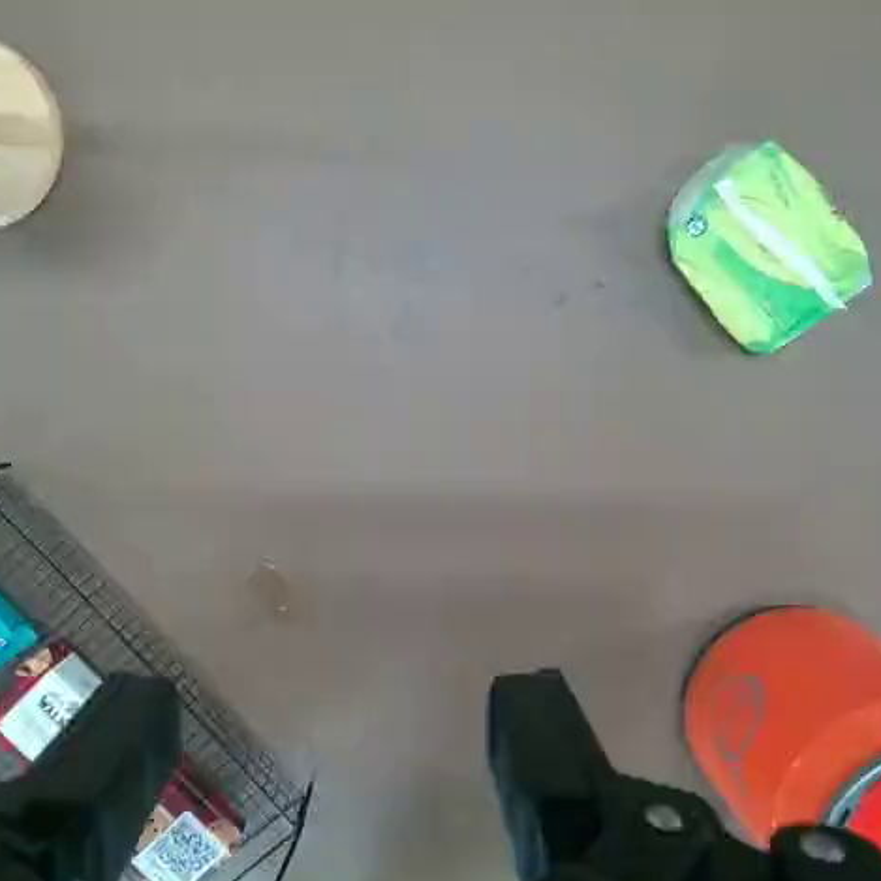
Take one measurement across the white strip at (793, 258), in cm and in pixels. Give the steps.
Physical span ≈ 12.8 cm
Edge pixels: (716, 183), (842, 306)
Span in the image = √((842 − 716)² + (306 − 183)²) = 176 px
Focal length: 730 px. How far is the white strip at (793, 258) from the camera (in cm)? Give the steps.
Distance = focal length × physical span / span in the image = 730 × 12.8 / 176 = 53.1 cm
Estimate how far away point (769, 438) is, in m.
0.60
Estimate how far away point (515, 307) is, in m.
0.59
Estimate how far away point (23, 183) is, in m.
0.58
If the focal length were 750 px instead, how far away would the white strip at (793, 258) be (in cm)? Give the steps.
Distance = focal length × physical span / span in the image = 750 × 12.8 / 176 = 54.5 cm
